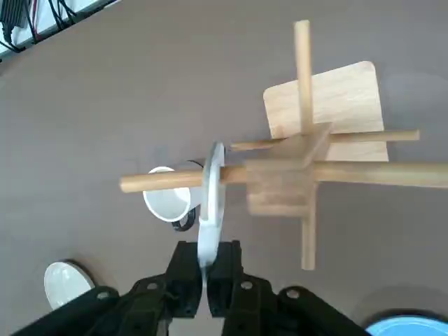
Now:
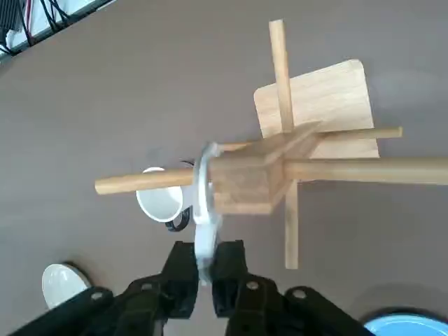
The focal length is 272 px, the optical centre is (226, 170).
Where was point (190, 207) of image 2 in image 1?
[197, 207]
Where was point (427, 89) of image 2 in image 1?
[438, 92]
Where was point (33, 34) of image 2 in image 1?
[38, 31]
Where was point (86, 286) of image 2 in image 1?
[89, 285]
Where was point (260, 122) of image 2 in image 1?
[269, 122]
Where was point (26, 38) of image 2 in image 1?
[32, 35]
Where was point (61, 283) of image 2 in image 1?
[64, 282]
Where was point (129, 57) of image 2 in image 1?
[137, 55]
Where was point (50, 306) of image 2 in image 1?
[52, 305]
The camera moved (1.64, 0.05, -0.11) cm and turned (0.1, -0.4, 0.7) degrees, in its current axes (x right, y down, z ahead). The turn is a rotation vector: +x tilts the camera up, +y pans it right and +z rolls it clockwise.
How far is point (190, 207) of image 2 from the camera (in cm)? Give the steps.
In image 1: (197, 207)
Lens distortion: small
With the camera's turn undone = (197, 207) rotated by (-0.1, 0.4, -0.7) degrees = (199, 208)
Disparity in x = 199 - 190 = 9 px, too small to triangulate
Depth ~ 52.5 cm
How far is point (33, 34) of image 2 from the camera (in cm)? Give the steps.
In image 1: (38, 31)
Lens distortion: small
With the camera's turn undone = (38, 31) rotated by (-0.1, 0.4, -0.7) degrees = (39, 35)
Disparity in x = 39 - 33 = 6 px, too small to triangulate
Depth ~ 63.4 cm
